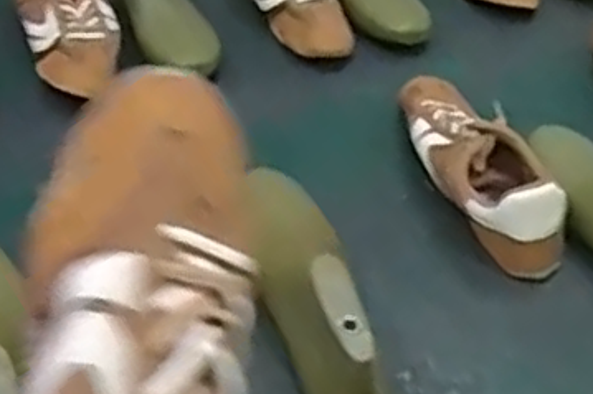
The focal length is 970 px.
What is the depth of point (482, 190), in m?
0.89
